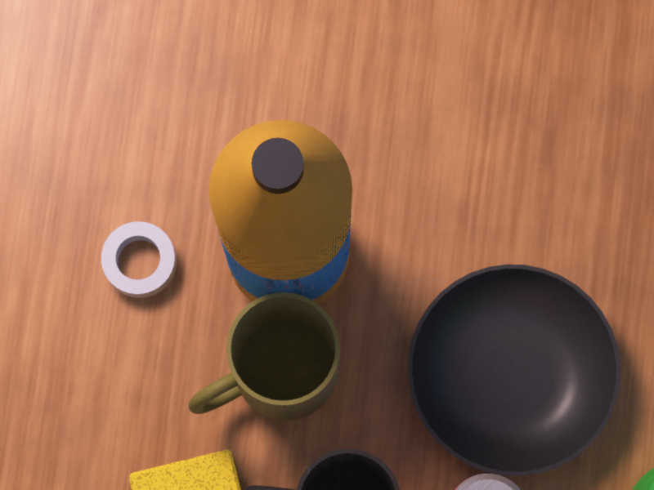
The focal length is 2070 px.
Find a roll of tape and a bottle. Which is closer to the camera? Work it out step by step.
Roll of tape: at (127, 238), depth ~ 148.1 cm
Bottle: at (283, 210), depth ~ 122.3 cm
Compare the depths: 122.3 < 148.1
Answer: bottle
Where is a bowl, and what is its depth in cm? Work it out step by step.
Position in the image: (514, 370)
Edge pixels: (408, 370), (620, 370)
Size in the image = 620 - 408 = 212 px
True size ~ 14.8 cm
Distance = focal length * true size / size in the image = 2070 * 14.8 / 212 = 144.5 cm
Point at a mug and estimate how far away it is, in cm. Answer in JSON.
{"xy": [277, 359], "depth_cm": 148.1}
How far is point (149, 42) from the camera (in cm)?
152.5
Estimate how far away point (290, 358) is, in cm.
148.1
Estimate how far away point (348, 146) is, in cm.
151.2
